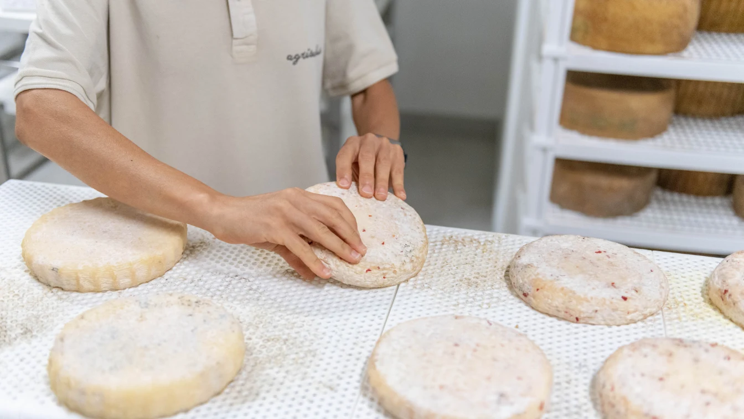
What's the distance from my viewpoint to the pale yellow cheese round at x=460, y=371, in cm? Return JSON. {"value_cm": 97.9}
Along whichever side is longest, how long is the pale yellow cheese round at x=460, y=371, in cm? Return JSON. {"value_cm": 18.0}
